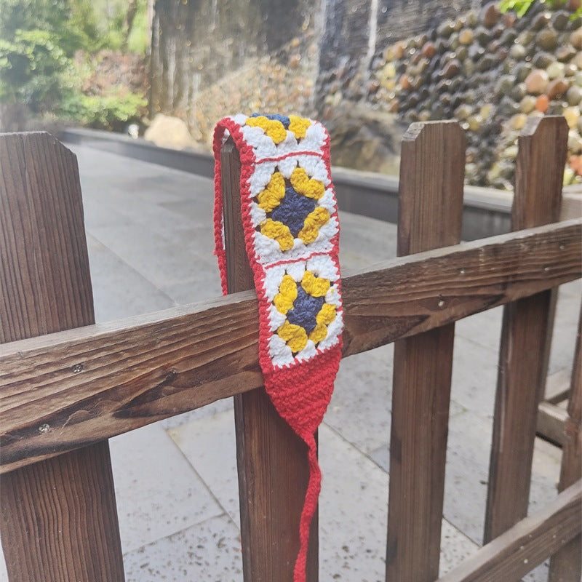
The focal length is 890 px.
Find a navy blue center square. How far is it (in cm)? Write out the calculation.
Position in the image: (293, 210)
Edge pixels: (289, 229), (299, 194)
Size in pixels = sqrt((299 - 289)^2 + (229 - 194)^2) = 36 px
Real size: about 2.9 cm
Distance = focal length * real size / size in pixels = 890 * 2.9 / 36 = 71.7 cm
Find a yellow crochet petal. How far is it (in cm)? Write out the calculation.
Position in the image: (272, 193)
Edge pixels: (264, 209), (281, 174)
Size in pixels = sqrt((281 - 264)^2 + (209 - 174)^2) = 39 px
Real size: about 3.1 cm
Distance = focal length * real size / size in pixels = 890 * 3.1 / 39 = 70.7 cm
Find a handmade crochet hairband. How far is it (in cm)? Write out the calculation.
Position in the image: (290, 270)
Edge pixels: (272, 118), (305, 576)
Size in pixels = sqrt((305 - 272)^2 + (576 - 118)^2) = 459 px
Real size: about 37.0 cm
Distance = focal length * real size / size in pixels = 890 * 37.0 / 459 = 71.7 cm
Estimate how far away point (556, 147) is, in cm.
94.0
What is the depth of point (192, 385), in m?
0.703
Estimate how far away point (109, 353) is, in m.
0.654
